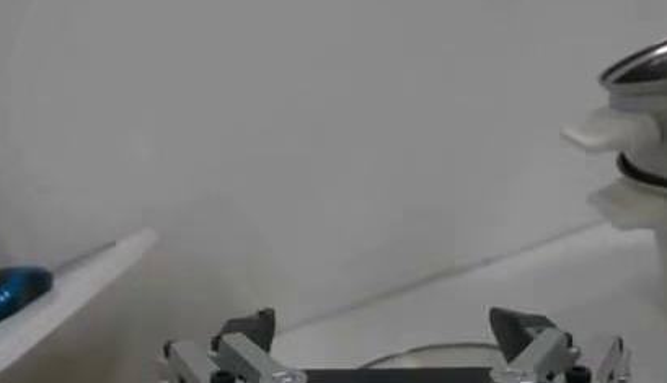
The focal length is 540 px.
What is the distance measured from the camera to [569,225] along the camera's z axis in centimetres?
69.4

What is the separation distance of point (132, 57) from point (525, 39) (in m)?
0.492

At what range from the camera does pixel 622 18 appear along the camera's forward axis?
25.04 inches

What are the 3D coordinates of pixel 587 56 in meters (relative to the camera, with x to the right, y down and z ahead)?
(0.315, -0.167, 0.648)

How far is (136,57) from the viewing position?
0.685 meters

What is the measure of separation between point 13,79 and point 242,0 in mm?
315

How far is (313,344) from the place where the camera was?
67.0cm

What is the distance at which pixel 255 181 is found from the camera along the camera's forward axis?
709mm

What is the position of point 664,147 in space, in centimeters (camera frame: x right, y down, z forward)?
(21.8, -2.9, 34.2)

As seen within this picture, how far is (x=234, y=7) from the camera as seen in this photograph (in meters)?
0.665

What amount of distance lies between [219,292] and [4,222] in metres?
0.307

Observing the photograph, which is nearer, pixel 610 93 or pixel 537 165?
pixel 610 93

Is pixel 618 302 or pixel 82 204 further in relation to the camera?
pixel 82 204

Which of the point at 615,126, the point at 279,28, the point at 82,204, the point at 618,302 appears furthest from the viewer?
the point at 82,204

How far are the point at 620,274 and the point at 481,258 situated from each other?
191 millimetres

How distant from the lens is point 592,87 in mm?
656

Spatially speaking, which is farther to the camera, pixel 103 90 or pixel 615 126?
pixel 103 90

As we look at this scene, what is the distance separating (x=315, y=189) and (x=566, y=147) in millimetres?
328

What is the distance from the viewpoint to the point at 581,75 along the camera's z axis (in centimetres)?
65.4

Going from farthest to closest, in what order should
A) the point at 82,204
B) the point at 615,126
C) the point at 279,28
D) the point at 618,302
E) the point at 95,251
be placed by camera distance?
the point at 82,204 > the point at 279,28 > the point at 95,251 > the point at 618,302 > the point at 615,126

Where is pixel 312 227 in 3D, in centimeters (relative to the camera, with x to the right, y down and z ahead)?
(-2.8, 4.8, 71.7)

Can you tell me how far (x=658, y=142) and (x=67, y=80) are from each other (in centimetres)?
66.7

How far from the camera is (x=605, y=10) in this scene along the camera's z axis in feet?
2.085
